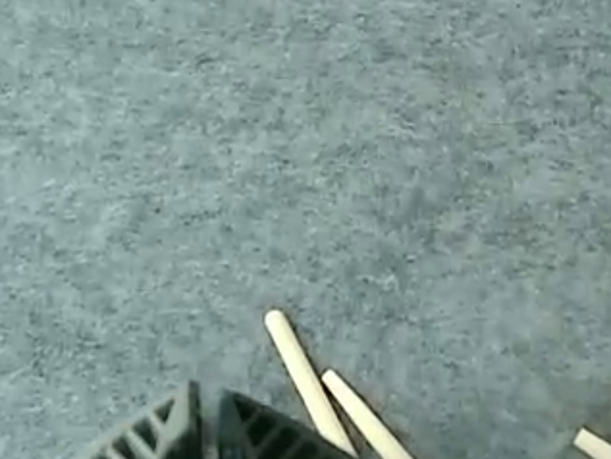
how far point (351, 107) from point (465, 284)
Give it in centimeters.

Around 6.8 cm

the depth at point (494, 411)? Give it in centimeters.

Around 21.1 cm

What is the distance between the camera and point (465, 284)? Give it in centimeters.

Around 23.0 cm

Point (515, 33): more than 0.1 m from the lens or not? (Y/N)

Y

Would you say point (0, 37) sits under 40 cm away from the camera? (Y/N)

Y

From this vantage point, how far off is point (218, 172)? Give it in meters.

Around 0.258 m

